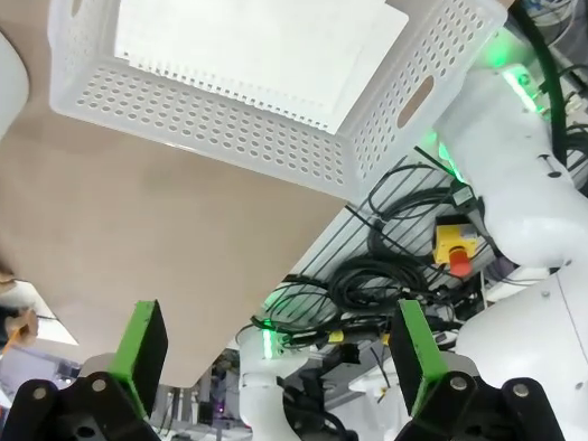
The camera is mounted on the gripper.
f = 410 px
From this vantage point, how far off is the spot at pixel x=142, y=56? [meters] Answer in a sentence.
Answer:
Seen from the camera, the spot at pixel x=142, y=56 lies at a depth of 0.330 m.
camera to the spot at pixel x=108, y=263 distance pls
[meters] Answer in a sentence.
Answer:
The distance between the lens and the spot at pixel x=108, y=263 is 0.584 m.
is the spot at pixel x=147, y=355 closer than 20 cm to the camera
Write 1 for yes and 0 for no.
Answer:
1
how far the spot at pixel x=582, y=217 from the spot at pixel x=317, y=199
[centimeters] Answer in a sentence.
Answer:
The straight-line distance between the spot at pixel x=582, y=217 and the spot at pixel x=317, y=199 is 29.4 cm.
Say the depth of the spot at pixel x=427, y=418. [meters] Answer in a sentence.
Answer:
The spot at pixel x=427, y=418 lies at roughly 0.083 m from the camera.
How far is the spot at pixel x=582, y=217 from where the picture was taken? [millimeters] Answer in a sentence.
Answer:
In this image, the depth of the spot at pixel x=582, y=217 is roughly 308 mm.
